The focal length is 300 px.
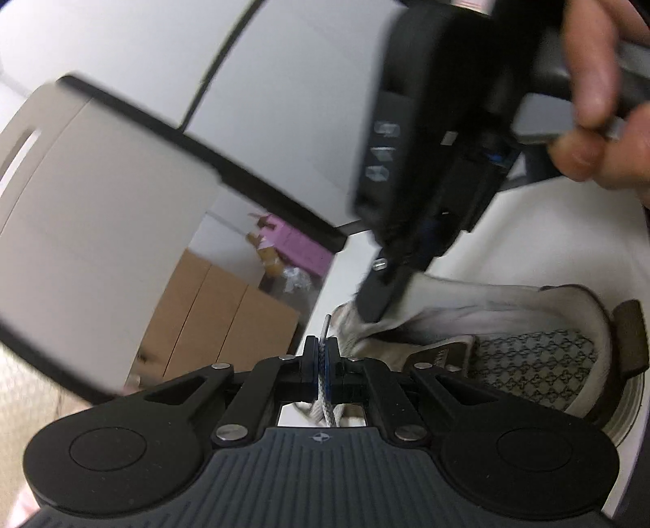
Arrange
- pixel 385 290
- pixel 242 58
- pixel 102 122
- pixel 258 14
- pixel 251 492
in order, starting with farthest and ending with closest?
pixel 242 58, pixel 258 14, pixel 102 122, pixel 385 290, pixel 251 492

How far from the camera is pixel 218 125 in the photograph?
816mm

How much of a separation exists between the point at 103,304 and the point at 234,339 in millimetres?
709

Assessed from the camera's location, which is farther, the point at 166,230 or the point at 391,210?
the point at 166,230

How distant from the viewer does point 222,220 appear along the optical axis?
4.703 feet

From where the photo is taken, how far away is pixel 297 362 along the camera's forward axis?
109 mm

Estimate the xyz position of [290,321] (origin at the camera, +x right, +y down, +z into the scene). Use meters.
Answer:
(-0.107, 0.180, 1.108)

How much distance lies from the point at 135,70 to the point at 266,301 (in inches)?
35.75

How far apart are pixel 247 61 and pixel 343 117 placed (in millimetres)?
270

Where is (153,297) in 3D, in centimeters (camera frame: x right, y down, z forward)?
(-19.5, 2.9, 31.8)

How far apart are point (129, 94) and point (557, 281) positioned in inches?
46.00

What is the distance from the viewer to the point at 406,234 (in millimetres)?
124

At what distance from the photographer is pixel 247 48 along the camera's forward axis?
1.755 ft

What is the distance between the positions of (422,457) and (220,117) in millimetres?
935

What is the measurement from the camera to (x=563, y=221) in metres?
0.180

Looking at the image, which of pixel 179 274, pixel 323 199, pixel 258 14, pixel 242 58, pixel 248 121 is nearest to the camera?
pixel 258 14

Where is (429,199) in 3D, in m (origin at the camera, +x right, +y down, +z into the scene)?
(0.043, -0.028, 0.112)

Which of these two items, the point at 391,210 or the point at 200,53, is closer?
the point at 391,210

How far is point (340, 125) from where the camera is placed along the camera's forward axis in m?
0.685

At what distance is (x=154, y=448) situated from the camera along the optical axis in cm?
4.9

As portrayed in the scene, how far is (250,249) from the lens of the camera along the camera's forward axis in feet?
4.963

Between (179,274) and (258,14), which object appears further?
(179,274)

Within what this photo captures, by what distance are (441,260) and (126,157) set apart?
384 millimetres
